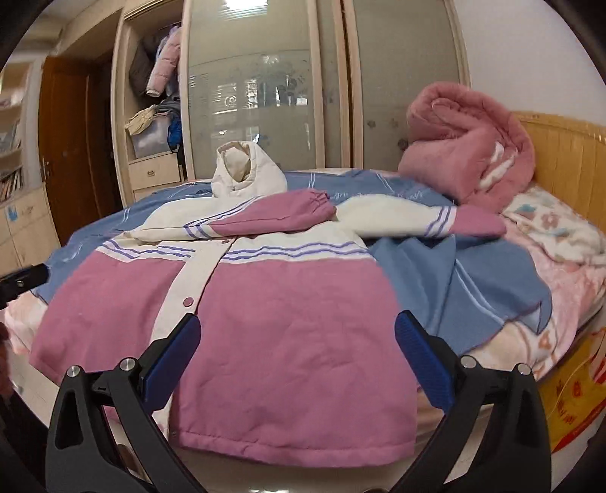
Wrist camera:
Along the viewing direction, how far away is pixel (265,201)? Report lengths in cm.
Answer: It's about 49.7 cm away.
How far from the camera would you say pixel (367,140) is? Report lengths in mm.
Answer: Estimated at 1204 mm.
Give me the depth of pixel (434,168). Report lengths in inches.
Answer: 28.1 in from the camera.
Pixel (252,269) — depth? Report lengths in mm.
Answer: 316 mm, roughly.
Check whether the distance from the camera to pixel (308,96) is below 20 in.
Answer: No
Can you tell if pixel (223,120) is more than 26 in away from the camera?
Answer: Yes
